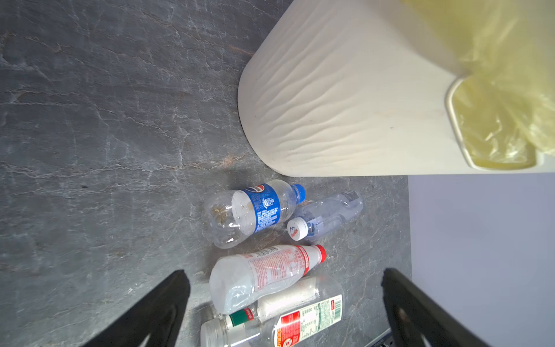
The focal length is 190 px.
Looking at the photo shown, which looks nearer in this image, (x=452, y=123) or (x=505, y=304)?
(x=452, y=123)

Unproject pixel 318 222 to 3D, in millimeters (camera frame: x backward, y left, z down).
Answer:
(-315, -61, 77)

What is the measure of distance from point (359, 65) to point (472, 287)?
2.506 ft

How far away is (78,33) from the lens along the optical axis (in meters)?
0.198

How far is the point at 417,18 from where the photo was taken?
102mm

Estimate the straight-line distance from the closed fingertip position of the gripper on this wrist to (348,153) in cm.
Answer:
14.0

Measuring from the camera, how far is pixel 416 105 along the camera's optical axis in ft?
0.420

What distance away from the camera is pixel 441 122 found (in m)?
0.126

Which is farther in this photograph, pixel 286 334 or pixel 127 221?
pixel 286 334

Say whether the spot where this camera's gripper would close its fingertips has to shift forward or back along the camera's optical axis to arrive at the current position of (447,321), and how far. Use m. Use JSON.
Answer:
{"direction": "back", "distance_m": 0.031}

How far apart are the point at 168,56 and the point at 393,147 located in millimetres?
279

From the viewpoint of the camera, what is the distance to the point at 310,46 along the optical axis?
169mm

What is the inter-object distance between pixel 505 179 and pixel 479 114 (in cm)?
68.2

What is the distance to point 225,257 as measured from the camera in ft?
0.777

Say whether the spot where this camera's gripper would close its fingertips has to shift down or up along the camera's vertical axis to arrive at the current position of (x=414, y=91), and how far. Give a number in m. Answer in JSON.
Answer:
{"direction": "up", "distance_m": 0.098}

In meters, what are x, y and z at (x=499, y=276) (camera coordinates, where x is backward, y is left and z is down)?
(-0.532, -0.598, 0.269)

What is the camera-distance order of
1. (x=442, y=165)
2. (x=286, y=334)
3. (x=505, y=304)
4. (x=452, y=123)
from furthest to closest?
(x=505, y=304) → (x=286, y=334) → (x=442, y=165) → (x=452, y=123)

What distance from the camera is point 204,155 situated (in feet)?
0.870

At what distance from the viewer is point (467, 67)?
0.096 meters

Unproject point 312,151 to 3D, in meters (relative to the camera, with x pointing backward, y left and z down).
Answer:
(-0.225, -0.036, -0.022)

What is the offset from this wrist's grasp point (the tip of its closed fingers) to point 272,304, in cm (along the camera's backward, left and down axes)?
(-15.6, 1.0, 10.9)

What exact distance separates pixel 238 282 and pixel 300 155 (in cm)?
15.3

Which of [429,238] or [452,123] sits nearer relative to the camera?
[452,123]

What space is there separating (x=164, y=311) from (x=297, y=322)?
0.766 ft

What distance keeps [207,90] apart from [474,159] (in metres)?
0.294

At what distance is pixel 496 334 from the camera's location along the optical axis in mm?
525

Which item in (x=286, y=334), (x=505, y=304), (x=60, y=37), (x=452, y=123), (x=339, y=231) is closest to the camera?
(x=452, y=123)
